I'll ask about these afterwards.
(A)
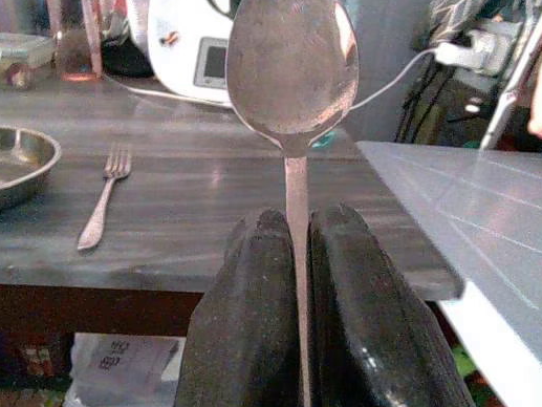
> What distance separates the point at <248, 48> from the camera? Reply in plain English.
Approximately 12.1cm.
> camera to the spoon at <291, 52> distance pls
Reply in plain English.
The spoon at <291, 52> sits about 12.0cm away.
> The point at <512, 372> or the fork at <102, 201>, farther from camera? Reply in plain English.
I think the fork at <102, 201>.
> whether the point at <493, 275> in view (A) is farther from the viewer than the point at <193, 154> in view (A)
no
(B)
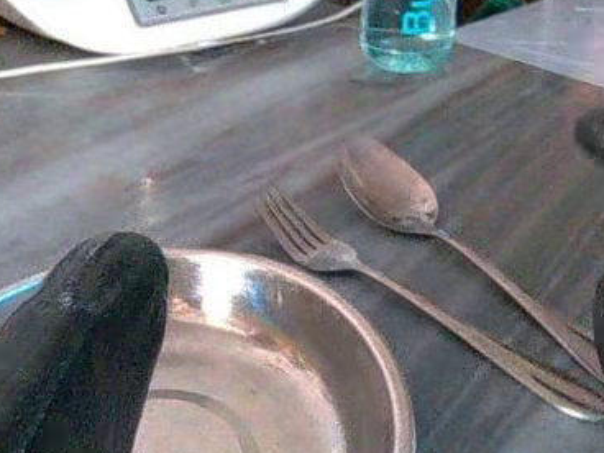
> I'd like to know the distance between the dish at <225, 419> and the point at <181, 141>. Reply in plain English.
I'd say 22.1cm.
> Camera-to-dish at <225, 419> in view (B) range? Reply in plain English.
It's about 22.7cm away.
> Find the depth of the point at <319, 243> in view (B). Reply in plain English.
Looks like 31.4cm.
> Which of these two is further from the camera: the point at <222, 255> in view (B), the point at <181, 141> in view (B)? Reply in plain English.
the point at <181, 141> in view (B)
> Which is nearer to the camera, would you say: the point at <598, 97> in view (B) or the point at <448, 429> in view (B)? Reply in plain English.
The point at <448, 429> in view (B).
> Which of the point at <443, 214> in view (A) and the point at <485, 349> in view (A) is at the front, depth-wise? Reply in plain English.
the point at <485, 349> in view (A)
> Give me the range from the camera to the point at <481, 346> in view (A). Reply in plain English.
29.9cm.
